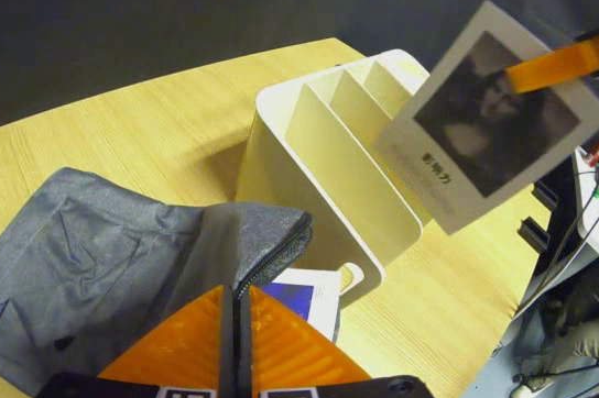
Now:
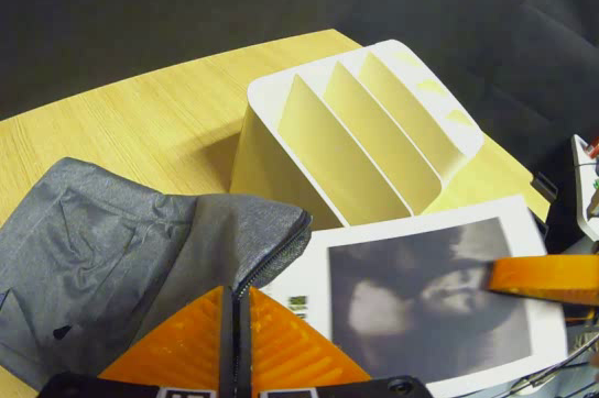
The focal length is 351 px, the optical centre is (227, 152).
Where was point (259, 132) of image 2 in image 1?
[266, 140]
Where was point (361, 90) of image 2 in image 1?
[368, 99]
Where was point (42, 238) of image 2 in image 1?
[41, 247]
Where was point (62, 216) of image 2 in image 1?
[61, 225]
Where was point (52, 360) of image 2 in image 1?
[52, 369]
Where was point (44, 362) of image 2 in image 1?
[44, 372]
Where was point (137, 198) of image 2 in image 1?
[139, 208]
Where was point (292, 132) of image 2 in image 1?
[299, 140]
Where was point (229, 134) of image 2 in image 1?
[233, 143]
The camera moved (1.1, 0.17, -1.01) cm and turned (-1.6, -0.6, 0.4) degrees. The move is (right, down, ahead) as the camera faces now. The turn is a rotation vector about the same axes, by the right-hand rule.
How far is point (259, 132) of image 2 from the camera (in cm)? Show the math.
Match in image 1: (266, 140)
Lens distortion: small
Without the rotation = (266, 140) rotated by (1.6, 0.6, -0.4) degrees = (270, 130)
Disparity in x = 270 - 259 = 11 px
Pixels from centre = 270 - 227 = 43 px
Depth = (focal length × move right - pixels from centre × move ahead) / disparity = (351 × 1.1 - 43 × (-1.01)) / 11 = (386.1 - (-43.43)) / 11 = 429.53 / 11 = 39.0 cm
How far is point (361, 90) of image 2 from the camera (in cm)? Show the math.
Match in image 1: (368, 99)
Lens distortion: too large to triangulate
Depth ≈ 46.1 cm
